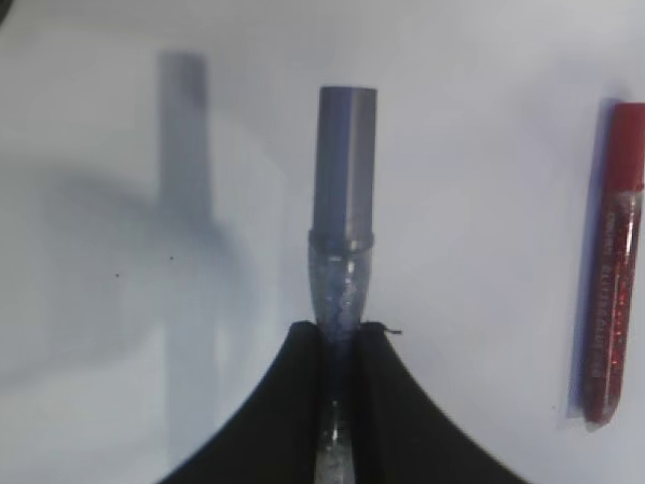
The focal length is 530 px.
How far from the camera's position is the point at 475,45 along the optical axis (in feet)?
0.61

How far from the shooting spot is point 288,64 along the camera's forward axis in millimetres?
168

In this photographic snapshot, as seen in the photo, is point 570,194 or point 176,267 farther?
point 570,194

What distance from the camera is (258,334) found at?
0.595 ft

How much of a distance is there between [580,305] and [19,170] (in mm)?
208

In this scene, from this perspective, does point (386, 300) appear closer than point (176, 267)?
No

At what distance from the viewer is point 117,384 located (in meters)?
0.17

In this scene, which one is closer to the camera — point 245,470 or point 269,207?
point 245,470

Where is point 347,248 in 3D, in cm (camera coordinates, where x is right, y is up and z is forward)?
(0.5, -0.1, 10.9)

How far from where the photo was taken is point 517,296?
210 mm

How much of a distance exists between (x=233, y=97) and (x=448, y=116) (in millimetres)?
76

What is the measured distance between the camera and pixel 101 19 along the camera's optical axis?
151 mm

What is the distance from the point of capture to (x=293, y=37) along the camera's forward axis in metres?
0.17

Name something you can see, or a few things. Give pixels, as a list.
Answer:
- clear plastic silver glitter glue (341, 272)

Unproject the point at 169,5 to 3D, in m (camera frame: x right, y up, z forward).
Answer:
(-0.045, 0.070, 0.156)

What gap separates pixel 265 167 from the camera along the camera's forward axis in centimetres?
17.2

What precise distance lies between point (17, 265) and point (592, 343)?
0.21 meters

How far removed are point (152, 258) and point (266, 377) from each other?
0.09 meters
